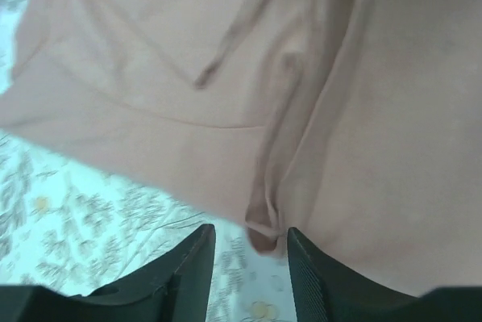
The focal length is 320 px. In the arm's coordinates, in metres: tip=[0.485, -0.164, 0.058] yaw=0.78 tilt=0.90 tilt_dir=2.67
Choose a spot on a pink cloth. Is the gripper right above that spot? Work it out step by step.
Pink cloth: pixel (348, 120)
Spot straight below the gripper: (270, 224)
Error right in the image ≈ 0.042 m
Error up in the image ≈ 0.057 m
Image right, in the arm's axes = (cos(yaw), sin(yaw)) = (cos(0.78), sin(0.78)) = (0.711, 0.703)
Image up, in the arm's axes = (-sin(yaw), cos(yaw)) = (-0.703, 0.711)
Move = error right × image right + error up × image up = 0.042 × (0.711, 0.703) + 0.057 × (-0.703, 0.711) = (-0.010, 0.070) m
New position = tip + move = (0.485, -0.164) + (-0.010, 0.070) = (0.475, -0.094) m
Length of the move = √((-0.010)² + 0.070²) = 0.071 m
Lined up (within 0.02 m)? 0.071 ≥ 0.02, so no
